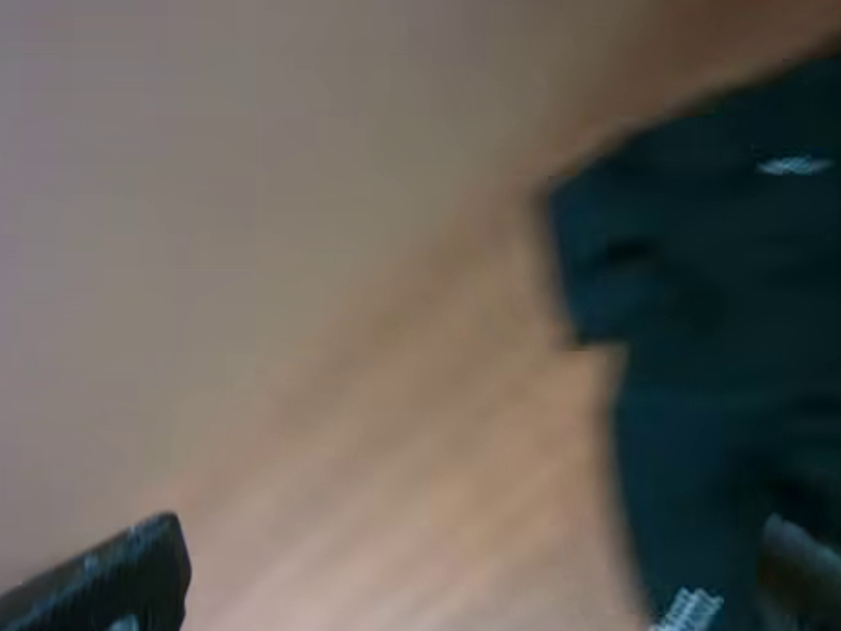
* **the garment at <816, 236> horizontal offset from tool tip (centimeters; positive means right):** +19.6
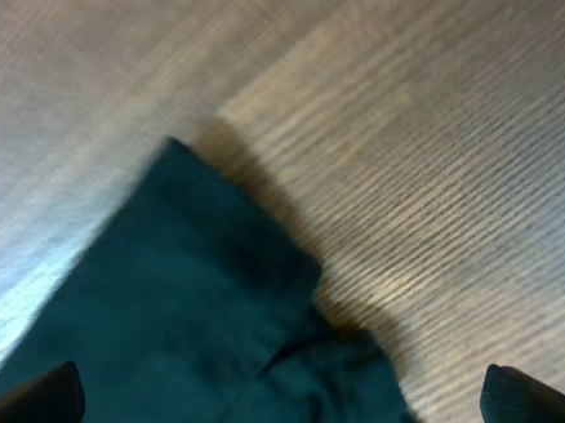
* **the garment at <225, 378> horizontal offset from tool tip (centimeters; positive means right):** -2.5
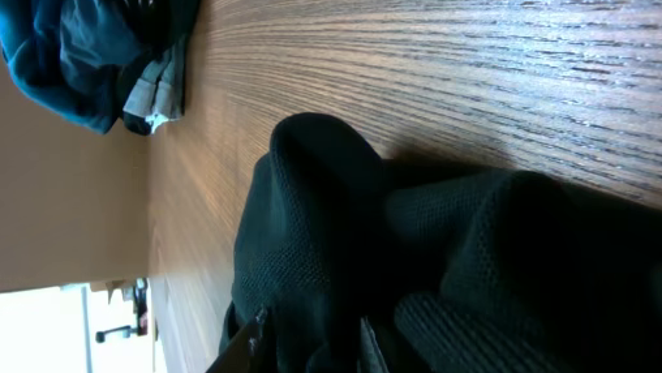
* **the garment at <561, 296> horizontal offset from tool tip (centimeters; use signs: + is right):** +4.3
